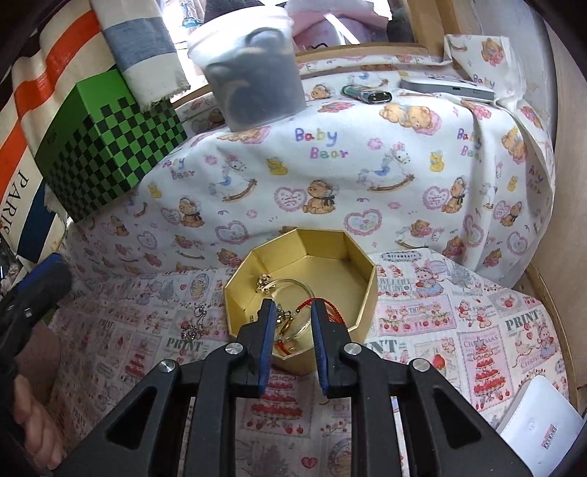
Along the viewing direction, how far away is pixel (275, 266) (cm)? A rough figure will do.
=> 24 centimetres
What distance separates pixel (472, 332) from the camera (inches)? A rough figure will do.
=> 5 inches
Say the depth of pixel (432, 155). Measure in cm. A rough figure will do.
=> 14 centimetres
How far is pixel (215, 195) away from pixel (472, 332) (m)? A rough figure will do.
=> 0.27 metres
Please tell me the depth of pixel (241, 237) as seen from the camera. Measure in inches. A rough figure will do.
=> 9 inches
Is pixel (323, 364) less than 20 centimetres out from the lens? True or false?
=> true
